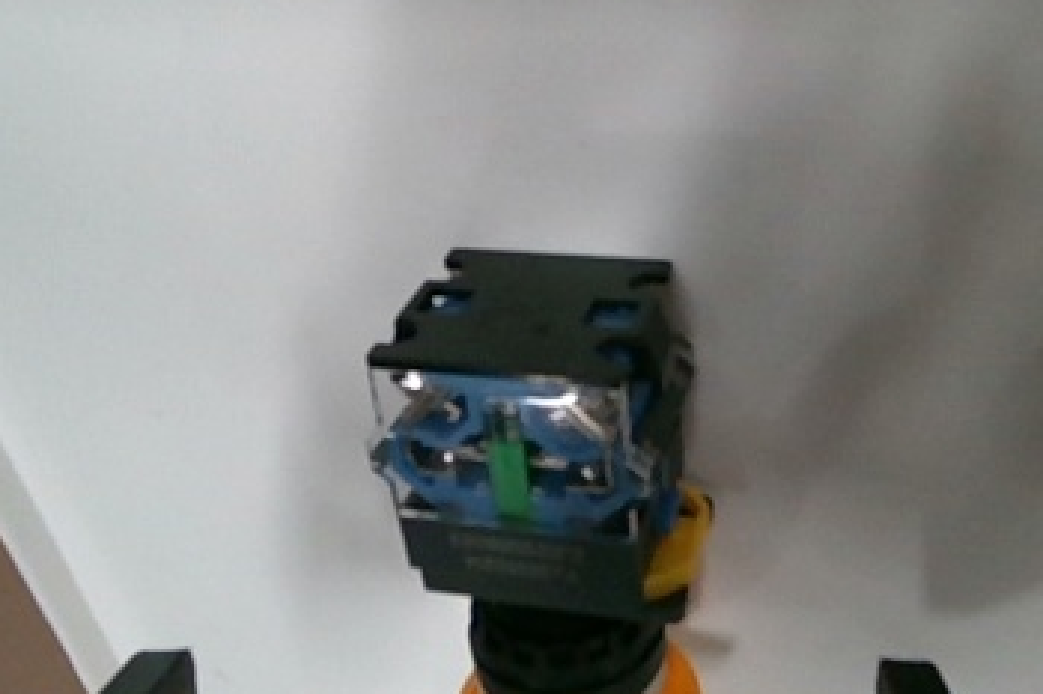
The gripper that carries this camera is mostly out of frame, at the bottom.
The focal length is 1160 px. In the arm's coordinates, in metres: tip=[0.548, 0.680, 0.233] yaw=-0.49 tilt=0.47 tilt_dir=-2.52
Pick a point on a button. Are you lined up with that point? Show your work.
Button: pixel (543, 501)
Going straight down, the gripper lands at: (570, 608)
Error right in the image ≈ -0.003 m
Error up in the image ≈ 0.021 m
Image right, in the arm's axes = (cos(yaw), sin(yaw)) = (cos(-0.49), sin(-0.49)) = (0.882, -0.471)
Image up, in the arm's axes = (-sin(yaw), cos(yaw)) = (0.471, 0.882)
Move = error right × image right + error up × image up = -0.003 × (0.882, -0.471) + 0.021 × (0.471, 0.882) = (0.007, 0.020) m
Goal = tip + move = (0.548, 0.680) + (0.007, 0.020) = (0.555, 0.700) m
Length of the move = √(0.007² + 0.020²) = 0.021 m
Lined up (within 0.02 m)? 0.021 ≥ 0.02, so no
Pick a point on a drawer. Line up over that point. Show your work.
Drawer: pixel (108, 111)
Going straight down, the gripper lands at: (570, 608)
Error right in the image ≈ -0.080 m
Error up in the image ≈ 0.064 m
Image right, in the arm's axes = (cos(yaw), sin(yaw)) = (cos(-0.49), sin(-0.49)) = (0.882, -0.471)
Image up, in the arm's axes = (-sin(yaw), cos(yaw)) = (0.471, 0.882)
Move = error right × image right + error up × image up = -0.080 × (0.882, -0.471) + 0.064 × (0.471, 0.882) = (-0.040, 0.094) m
Goal = tip + move = (0.548, 0.680) + (-0.040, 0.094) = (0.508, 0.774) m
Length of the move = √((-0.040)² + 0.094²) = 0.102 m
Already lined up (within 0.02 m)? 0.102 ≥ 0.02, so no
